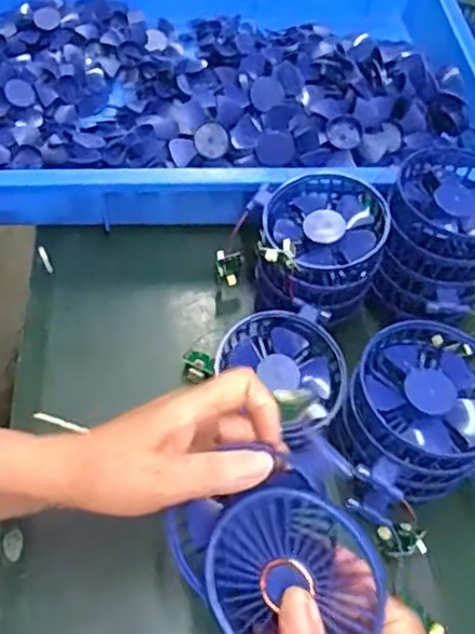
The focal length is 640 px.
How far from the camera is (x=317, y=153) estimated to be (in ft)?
1.81

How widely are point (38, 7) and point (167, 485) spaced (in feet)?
1.98

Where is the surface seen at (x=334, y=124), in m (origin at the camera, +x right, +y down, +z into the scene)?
(0.083, -0.172, 0.567)

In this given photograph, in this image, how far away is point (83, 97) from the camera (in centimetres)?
65.8

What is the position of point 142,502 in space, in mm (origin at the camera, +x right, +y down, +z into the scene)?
(-53, 97, 348)

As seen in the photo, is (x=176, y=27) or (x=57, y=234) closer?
(x=57, y=234)

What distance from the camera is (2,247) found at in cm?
94.3

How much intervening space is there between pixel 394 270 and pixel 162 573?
26.8 cm

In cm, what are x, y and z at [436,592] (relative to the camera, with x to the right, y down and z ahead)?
(12.4, 17.4, 45.2)

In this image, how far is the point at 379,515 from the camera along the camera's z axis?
1.469 feet

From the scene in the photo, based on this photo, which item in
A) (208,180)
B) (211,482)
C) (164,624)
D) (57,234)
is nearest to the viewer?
(211,482)

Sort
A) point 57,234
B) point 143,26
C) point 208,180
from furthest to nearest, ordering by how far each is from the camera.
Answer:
point 143,26
point 57,234
point 208,180

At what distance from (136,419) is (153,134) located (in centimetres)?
29.6

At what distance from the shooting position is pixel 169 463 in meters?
0.35

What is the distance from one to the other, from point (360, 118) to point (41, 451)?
40.0cm

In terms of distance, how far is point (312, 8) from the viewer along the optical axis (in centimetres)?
77.2

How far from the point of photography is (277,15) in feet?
2.55

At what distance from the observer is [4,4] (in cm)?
69.0

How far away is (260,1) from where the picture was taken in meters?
0.76

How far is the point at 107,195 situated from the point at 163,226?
72mm

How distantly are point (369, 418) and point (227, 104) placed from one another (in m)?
0.29

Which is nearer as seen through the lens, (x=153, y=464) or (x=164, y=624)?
(x=153, y=464)
